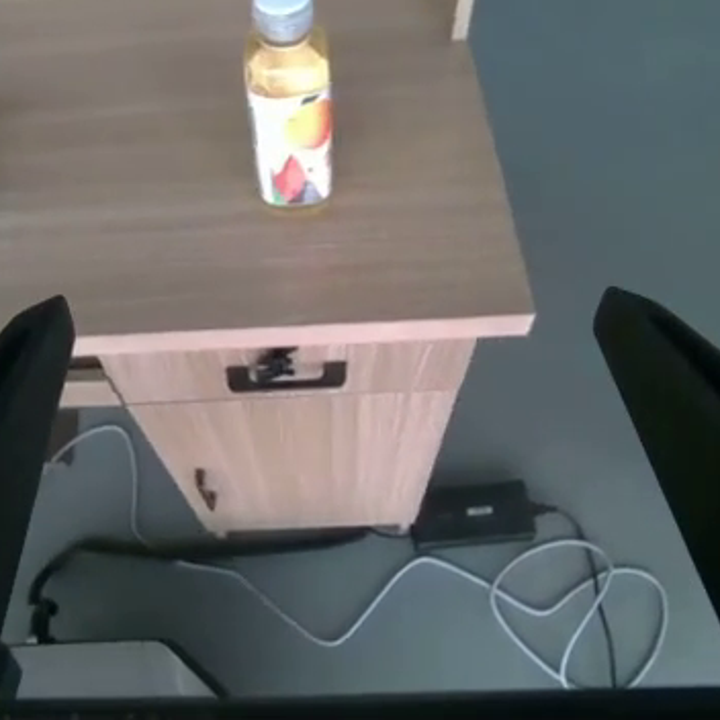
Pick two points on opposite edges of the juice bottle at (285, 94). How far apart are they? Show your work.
Real size: about 5.9 cm
Endpoints: (249, 97), (331, 92)
Apparent size = sqrt((331 - 249)^2 + (97 - 92)^2) = 82 px
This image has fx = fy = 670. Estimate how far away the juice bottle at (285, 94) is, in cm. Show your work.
Distance = focal length * real size / apparent size = 670 * 5.9 / 82 = 48.2 cm
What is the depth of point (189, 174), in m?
0.606
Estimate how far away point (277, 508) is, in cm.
97.2
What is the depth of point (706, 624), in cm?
106.4
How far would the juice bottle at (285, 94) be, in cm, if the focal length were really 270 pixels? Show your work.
Distance = focal length * real size / apparent size = 270 * 5.9 / 82 = 19.4 cm
